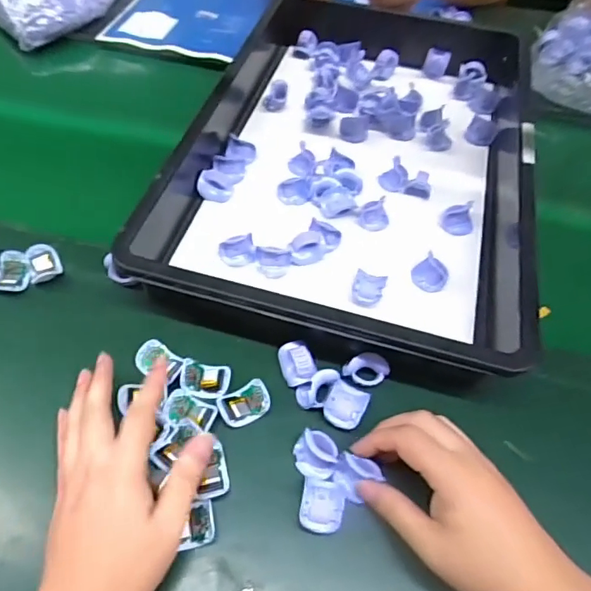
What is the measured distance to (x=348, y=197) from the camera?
0.563 m

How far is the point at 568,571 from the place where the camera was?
0.331 meters

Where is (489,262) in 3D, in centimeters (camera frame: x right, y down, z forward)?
(20.5, -3.5, 53.8)

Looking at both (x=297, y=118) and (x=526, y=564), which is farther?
(x=297, y=118)

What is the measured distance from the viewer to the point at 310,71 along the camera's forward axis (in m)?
0.732

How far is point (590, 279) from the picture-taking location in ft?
3.833

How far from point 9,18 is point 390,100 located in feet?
1.931

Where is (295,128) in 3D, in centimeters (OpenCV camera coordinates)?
(-0.1, -22.3, 65.6)

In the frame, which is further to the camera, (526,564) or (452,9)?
(452,9)

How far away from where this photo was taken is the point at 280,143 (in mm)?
634

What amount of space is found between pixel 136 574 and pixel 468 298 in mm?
387

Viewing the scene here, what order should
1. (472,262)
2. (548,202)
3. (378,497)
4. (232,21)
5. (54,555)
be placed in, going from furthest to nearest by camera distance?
1. (548,202)
2. (232,21)
3. (472,262)
4. (378,497)
5. (54,555)

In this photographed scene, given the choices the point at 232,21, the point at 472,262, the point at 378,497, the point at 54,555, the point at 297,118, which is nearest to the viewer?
the point at 54,555

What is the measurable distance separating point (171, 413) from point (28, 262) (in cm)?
22.8

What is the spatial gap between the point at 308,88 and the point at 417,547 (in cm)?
58.8

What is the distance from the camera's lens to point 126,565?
312mm

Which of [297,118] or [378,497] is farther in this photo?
[297,118]

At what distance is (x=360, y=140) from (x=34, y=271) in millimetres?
422

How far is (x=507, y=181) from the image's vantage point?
0.602 meters

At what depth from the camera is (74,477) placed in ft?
1.127

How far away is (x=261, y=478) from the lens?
0.409 metres

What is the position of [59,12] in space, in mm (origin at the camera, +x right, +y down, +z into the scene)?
(-370, -444, 747)

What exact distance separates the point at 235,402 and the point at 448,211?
0.325 m
